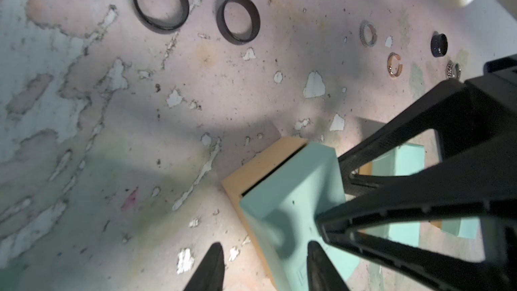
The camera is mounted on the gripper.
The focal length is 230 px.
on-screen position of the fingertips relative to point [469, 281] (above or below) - above
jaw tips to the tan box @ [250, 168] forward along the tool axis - 36 millimeters
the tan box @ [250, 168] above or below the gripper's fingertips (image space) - above
